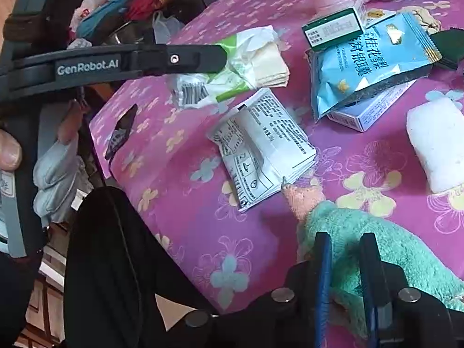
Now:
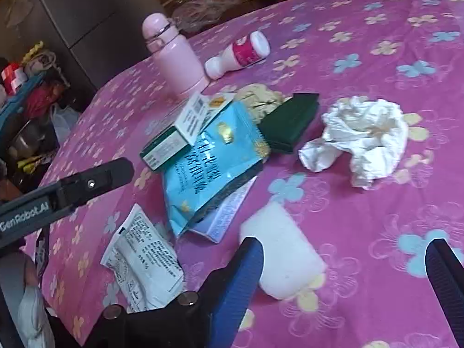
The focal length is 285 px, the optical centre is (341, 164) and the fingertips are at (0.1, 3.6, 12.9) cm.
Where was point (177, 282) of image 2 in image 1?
[305, 160]
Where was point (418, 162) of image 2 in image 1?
out of view
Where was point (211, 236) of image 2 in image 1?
[360, 121]
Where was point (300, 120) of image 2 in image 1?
out of view
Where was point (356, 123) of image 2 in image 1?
out of view
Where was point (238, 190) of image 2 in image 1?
[396, 88]
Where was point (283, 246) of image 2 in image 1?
[455, 134]
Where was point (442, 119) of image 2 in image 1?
out of view
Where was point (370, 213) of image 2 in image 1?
out of view
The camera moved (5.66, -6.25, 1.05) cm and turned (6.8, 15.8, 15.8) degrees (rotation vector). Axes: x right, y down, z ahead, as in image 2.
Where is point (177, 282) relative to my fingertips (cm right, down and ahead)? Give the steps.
In image 1: (305, 160)
Lens distortion: too large to triangulate
Depth ≈ 19.9 cm
Right of the camera ≈ -14.2 cm
Down from the camera ≈ 10.1 cm
From the fingertips = (right, down, depth) - fingertips = (-14.2, 10.1, 19.9) - (0.1, 3.6, 12.9) = (-14.3, 6.5, 7.0) cm
Is that point where the fingertips would close? no
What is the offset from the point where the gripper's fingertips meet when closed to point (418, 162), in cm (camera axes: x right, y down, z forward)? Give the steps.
In image 1: out of view, so can't triangulate
Depth ≈ 22.2 cm
Right of the camera ≈ 6.2 cm
Down from the camera ≈ -0.2 cm
From the fingertips = (right, down, depth) - fingertips = (6.2, -0.2, 22.2) - (0.1, 3.6, 12.9) = (6.1, -3.8, 9.3) cm
Is that point where the fingertips would close? no
